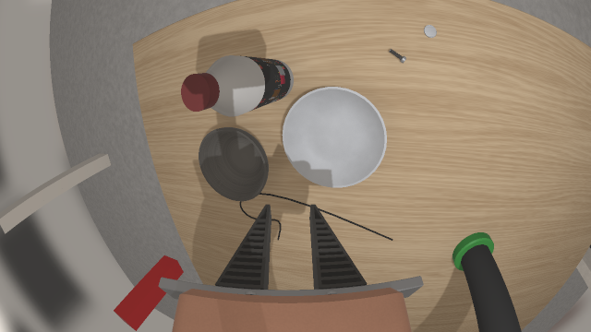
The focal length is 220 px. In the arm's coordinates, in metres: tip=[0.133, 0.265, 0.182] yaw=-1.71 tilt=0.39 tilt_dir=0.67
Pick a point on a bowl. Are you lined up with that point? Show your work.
Bowl: at (334, 136)
Spot straight below the gripper: (329, 132)
Gap right in the image ≈ 0.009 m
Gap up in the image ≈ -0.005 m
Image right, in the arm's axes = (cos(yaw), sin(yaw)) = (cos(-1.71), sin(-1.71)) = (-0.139, -0.990)
Image up, in the arm's axes = (-sin(yaw), cos(yaw)) = (0.990, -0.139)
Move = gap right × image right + gap up × image up = 0.009 × (-0.139, -0.990) + (-0.005) × (0.990, -0.139) = (-0.006, -0.008) m
New position = tip + move = (0.133, 0.265) + (-0.006, -0.008) = (0.127, 0.257) m
Distance to move = √((-0.006)² + (-0.008)²) = 0.010 m
Lined up (within 0.02 m)? 0.010 < 0.02, so yes
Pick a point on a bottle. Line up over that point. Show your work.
Bottle: at (237, 85)
Spot straight below the gripper: (329, 132)
Gap right in the image ≈ -0.063 m
Gap up in the image ≈ 0.074 m
Image right, in the arm's axes = (cos(yaw), sin(yaw)) = (cos(-1.71), sin(-1.71)) = (-0.139, -0.990)
Image up, in the arm's axes = (-sin(yaw), cos(yaw)) = (0.990, -0.139)
Move = gap right × image right + gap up × image up = -0.063 × (-0.139, -0.990) + 0.074 × (0.990, -0.139) = (0.082, 0.052) m
New position = tip + move = (0.133, 0.265) + (0.082, 0.052) = (0.215, 0.317) m
Distance to move = √(0.082² + 0.052²) = 0.097 m
Lined up to begin with (within 0.02 m)? 0.097 ≥ 0.02, so no
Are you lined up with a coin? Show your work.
Coin: at (429, 31)
Spot straight below the gripper: (329, 132)
Gap right in the image ≈ 0.131 m
Gap up in the image ≈ 0.156 m
Image right, in the arm's axes = (cos(yaw), sin(yaw)) = (cos(-1.71), sin(-1.71)) = (-0.139, -0.990)
Image up, in the arm's axes = (-sin(yaw), cos(yaw)) = (0.990, -0.139)
Move = gap right × image right + gap up × image up = 0.131 × (-0.139, -0.990) + 0.156 × (0.990, -0.139) = (0.136, -0.151) m
New position = tip + move = (0.133, 0.265) + (0.136, -0.151) = (0.269, 0.114) m
Distance to move = √(0.136² + (-0.151)²) = 0.203 m
Lined up (within 0.02 m)? 0.203 ≥ 0.02, so no
